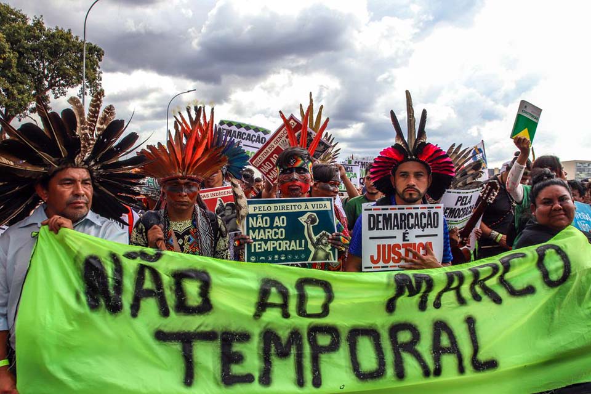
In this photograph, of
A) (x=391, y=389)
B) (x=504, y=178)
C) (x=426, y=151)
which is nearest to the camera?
(x=391, y=389)

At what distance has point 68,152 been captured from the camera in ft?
9.86

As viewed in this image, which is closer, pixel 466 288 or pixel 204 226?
pixel 466 288

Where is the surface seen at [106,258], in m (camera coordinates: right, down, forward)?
(-1.17, 0.38, 2.81)

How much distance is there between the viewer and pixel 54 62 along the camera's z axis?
23.6 metres

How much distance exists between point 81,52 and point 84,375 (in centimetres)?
2613

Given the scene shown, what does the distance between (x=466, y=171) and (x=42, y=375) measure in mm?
4542

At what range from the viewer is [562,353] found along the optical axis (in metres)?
3.03

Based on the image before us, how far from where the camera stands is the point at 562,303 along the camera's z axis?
311 centimetres

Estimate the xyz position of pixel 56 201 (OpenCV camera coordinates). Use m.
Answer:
(-1.53, 0.03, 2.92)

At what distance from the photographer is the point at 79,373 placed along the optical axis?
254 centimetres

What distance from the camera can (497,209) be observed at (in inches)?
210

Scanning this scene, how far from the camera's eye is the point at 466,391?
9.47 ft

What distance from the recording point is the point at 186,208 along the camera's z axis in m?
3.81

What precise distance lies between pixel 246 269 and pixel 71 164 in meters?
1.35

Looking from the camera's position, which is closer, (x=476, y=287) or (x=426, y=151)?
(x=476, y=287)

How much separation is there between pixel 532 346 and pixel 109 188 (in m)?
3.11

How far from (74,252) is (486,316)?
8.80ft

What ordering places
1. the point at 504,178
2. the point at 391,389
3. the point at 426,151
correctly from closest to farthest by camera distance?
1. the point at 391,389
2. the point at 426,151
3. the point at 504,178

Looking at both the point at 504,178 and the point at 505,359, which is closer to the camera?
the point at 505,359

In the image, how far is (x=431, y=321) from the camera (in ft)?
9.91

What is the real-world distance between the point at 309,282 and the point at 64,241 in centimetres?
154

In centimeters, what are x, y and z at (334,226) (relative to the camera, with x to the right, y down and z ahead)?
(32, 25, 374)
